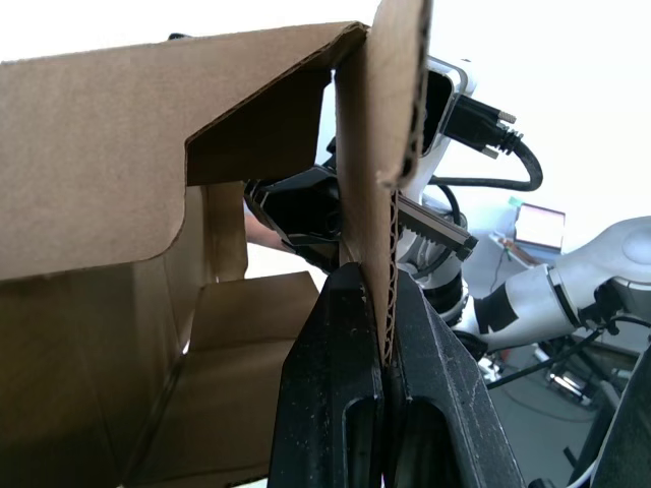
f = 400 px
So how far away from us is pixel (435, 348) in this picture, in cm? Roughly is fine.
6

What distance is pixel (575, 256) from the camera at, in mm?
331

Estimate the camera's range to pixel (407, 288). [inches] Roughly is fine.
3

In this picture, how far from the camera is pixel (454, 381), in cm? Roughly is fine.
6

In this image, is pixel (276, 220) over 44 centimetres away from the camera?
nope

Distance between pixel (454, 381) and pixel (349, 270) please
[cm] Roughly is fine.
3

